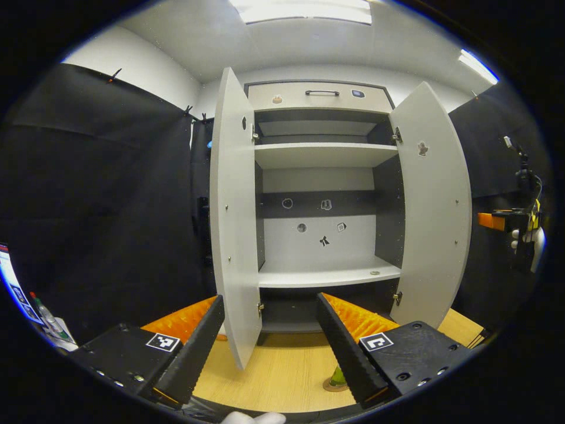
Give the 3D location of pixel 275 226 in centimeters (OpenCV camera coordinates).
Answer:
(-2.9, 6.4, 75.0)

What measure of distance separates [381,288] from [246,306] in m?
0.532

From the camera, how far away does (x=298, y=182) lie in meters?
0.740

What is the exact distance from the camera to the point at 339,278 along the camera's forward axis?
0.520 metres

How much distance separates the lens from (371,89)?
469 mm

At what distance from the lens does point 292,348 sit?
0.510 meters

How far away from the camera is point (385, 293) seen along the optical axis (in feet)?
1.864

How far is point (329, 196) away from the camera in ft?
2.424

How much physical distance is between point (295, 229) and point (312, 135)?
0.449 m

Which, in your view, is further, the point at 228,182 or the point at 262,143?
the point at 262,143

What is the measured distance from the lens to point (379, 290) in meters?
0.617

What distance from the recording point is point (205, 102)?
1.453 m

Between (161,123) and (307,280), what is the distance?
111.2 centimetres

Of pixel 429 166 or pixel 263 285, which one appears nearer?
pixel 429 166

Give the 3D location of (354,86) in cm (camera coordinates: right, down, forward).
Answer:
(24.9, -48.1, 47.4)

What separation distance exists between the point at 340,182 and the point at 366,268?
38.9 centimetres

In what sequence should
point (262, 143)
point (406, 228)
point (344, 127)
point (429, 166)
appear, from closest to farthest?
point (429, 166), point (406, 228), point (344, 127), point (262, 143)

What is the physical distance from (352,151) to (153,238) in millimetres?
965

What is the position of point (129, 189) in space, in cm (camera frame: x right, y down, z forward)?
(-70.0, -12.1, 66.3)

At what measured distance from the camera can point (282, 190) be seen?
0.743 meters

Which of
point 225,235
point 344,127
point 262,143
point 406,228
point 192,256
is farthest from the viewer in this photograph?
point 192,256

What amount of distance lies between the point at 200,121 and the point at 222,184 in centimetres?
115.5
